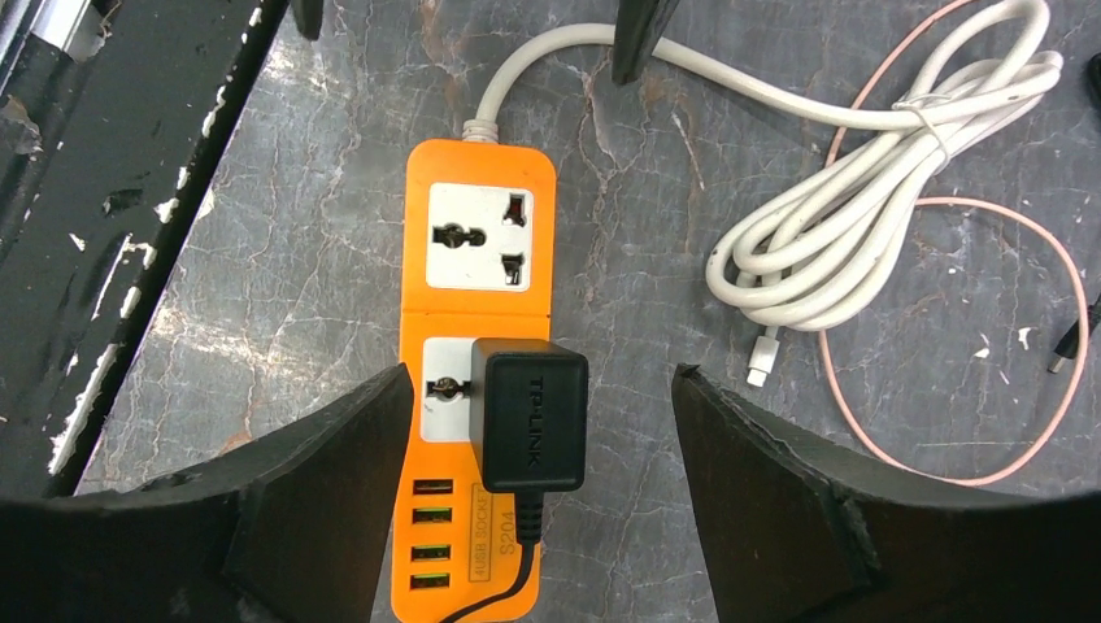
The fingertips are 6.8 centimetres off the table.
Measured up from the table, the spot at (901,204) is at 4.0 centimetres.
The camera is 21.4 centimetres above the table.
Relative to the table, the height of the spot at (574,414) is 8.0 centimetres.
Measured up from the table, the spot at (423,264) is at 3.2 centimetres.
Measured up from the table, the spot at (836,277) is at 4.4 centimetres.
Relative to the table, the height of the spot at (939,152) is 3.6 centimetres.
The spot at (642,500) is 0.0 centimetres above the table.
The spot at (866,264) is 4.7 centimetres above the table.
